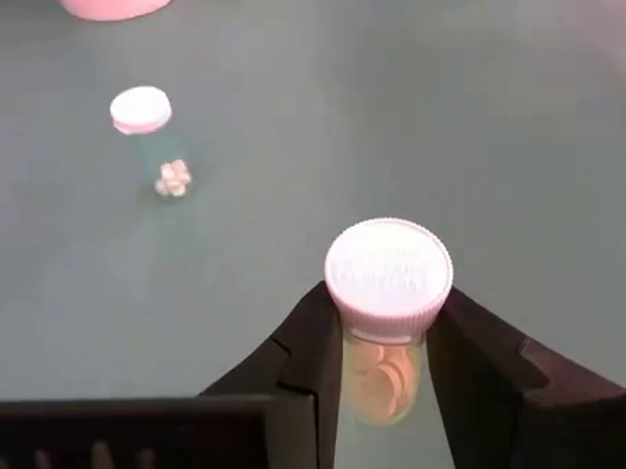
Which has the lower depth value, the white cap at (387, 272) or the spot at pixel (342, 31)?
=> the white cap at (387, 272)
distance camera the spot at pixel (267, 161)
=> about 0.281 m
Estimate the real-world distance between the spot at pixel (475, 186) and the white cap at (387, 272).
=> about 0.190 m
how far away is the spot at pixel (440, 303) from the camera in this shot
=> about 0.086 m
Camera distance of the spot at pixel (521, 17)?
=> about 0.363 m
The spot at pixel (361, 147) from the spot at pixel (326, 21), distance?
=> about 0.146 m
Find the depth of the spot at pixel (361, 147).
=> about 0.284 m
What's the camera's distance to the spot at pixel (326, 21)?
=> about 0.366 m
